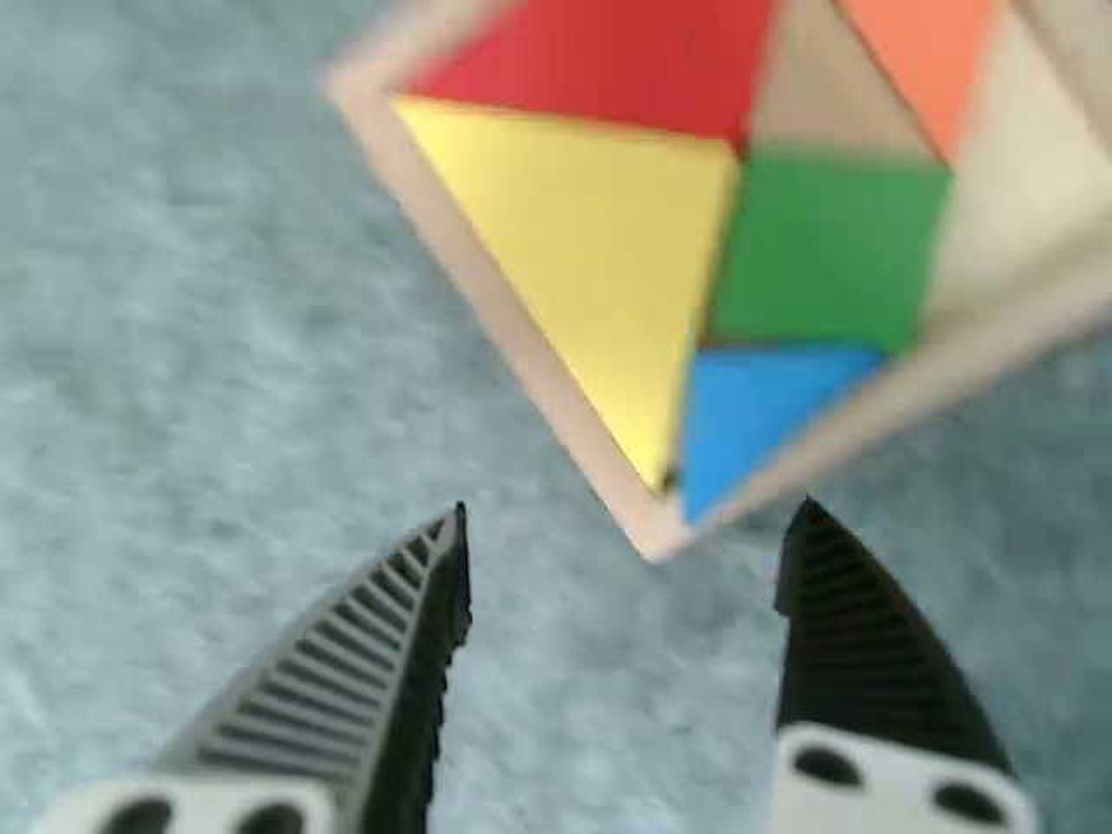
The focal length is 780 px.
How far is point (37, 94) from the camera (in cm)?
17.6
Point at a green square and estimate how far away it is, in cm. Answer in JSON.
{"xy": [827, 247], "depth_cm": 14.5}
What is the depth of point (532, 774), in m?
0.183
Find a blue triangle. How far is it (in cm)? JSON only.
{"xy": [754, 395], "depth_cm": 15.3}
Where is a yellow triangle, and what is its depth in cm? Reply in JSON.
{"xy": [596, 218], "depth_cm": 15.3}
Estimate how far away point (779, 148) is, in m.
0.144
